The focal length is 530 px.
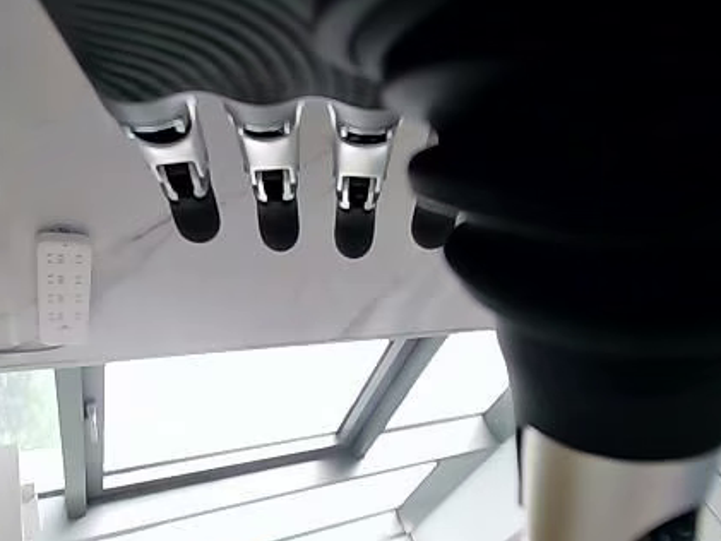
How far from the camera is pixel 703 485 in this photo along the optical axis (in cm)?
7.0

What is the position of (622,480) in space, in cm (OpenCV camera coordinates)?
(3.0, 2.4, 5.8)

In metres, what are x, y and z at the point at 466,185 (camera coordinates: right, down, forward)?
(0.012, -0.010, 0.065)

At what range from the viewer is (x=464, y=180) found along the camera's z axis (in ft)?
0.213

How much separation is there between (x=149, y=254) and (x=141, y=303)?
0.361 feet

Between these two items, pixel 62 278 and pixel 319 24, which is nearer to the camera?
pixel 319 24

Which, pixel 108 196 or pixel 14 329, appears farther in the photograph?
pixel 14 329

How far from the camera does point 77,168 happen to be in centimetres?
70.3

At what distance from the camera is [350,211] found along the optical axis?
180 mm

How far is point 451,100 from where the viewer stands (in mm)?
64

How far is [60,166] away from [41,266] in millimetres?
155

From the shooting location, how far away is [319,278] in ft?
3.343

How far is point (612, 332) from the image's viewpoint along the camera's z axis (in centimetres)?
5.8

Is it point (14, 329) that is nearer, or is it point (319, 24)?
point (319, 24)

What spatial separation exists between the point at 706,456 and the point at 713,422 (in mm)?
10

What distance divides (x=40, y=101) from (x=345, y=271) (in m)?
0.549

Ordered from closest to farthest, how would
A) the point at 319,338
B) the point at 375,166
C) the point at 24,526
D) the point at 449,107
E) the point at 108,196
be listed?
the point at 449,107
the point at 375,166
the point at 108,196
the point at 24,526
the point at 319,338

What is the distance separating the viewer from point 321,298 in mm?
1062

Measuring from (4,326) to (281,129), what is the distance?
2.844 feet

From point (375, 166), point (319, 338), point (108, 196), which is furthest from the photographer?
point (319, 338)

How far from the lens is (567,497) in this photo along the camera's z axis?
65mm

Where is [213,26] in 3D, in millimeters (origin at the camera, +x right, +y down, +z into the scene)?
(-19, -30, 73)
